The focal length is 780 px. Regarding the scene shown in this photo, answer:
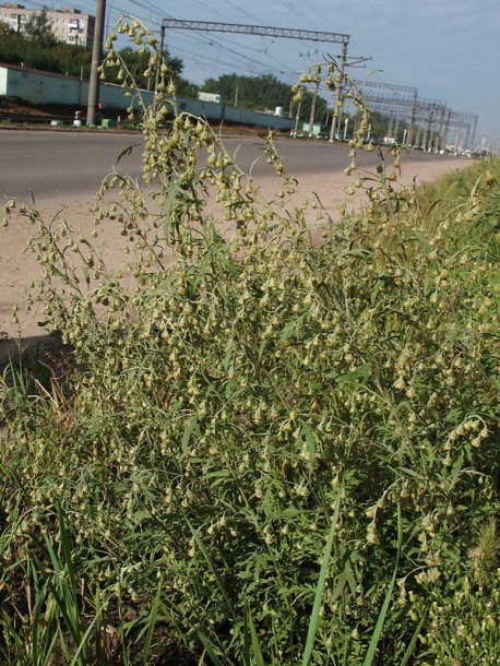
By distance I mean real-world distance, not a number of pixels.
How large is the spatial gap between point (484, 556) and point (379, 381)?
25.0 inches

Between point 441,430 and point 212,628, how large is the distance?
94 cm

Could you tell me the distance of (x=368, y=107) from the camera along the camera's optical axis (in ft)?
8.21

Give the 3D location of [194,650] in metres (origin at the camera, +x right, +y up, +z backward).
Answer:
(-0.19, -1.08, -2.64)

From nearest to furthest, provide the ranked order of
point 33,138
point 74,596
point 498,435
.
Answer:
point 74,596, point 498,435, point 33,138

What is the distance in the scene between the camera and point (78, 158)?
18391 millimetres

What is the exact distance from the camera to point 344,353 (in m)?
2.13

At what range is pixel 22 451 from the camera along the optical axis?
2.90 m

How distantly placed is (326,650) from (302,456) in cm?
74

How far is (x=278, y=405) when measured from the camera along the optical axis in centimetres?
256

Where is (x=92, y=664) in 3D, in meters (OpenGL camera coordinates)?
(-0.47, -0.98, -2.30)

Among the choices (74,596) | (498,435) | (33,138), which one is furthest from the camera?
(33,138)

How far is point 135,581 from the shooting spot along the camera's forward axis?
2436 millimetres

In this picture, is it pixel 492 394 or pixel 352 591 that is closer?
pixel 352 591

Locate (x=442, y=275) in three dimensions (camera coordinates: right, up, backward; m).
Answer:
(0.55, 0.16, -2.21)

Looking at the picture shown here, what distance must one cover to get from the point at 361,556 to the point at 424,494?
27cm

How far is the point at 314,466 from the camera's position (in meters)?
2.12

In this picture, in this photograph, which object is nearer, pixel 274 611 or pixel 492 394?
pixel 274 611

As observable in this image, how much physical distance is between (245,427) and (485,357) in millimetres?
889

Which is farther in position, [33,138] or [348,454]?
[33,138]

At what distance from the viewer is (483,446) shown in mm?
2623

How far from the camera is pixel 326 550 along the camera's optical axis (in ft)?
6.35

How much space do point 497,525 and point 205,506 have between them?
3.60 ft
